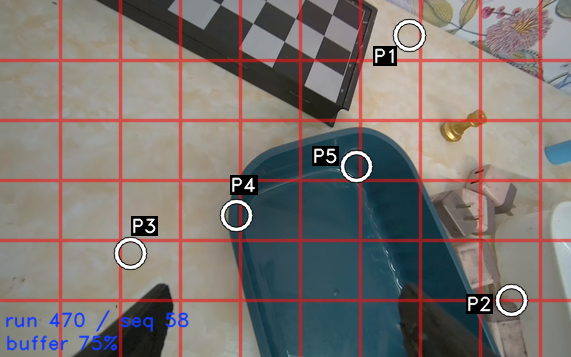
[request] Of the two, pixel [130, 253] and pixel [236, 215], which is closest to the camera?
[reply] Pixel [236, 215].
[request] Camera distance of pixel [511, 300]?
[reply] 256 mm.
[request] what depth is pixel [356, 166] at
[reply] 243 mm.
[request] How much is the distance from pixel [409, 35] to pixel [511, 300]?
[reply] 350 mm.
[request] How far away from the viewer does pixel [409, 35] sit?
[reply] 353 mm.
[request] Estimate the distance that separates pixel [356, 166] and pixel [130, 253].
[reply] 214 mm.
